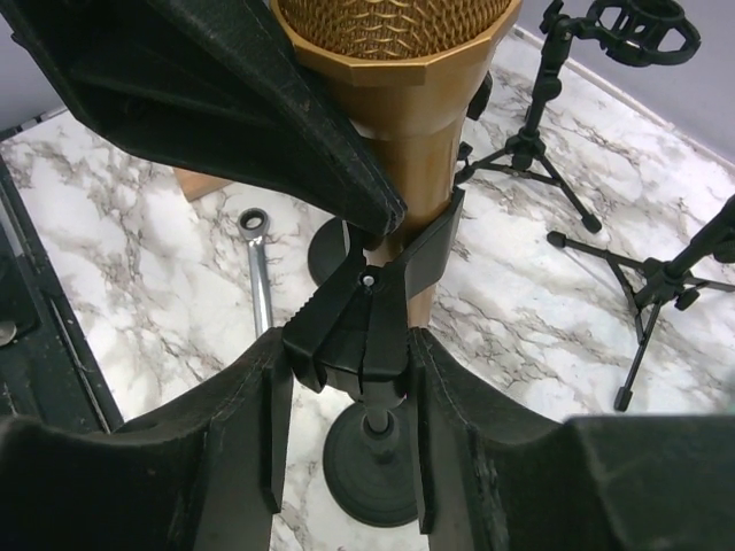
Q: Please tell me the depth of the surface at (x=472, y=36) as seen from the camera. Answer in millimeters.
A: 83 millimeters.
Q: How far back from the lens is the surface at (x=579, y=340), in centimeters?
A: 44.4 centimeters.
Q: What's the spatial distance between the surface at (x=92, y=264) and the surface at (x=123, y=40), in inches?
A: 19.6 inches.
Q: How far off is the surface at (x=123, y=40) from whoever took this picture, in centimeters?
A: 10.2 centimeters.
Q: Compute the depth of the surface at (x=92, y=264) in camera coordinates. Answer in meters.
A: 0.521 meters.
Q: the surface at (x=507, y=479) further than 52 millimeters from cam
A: No.
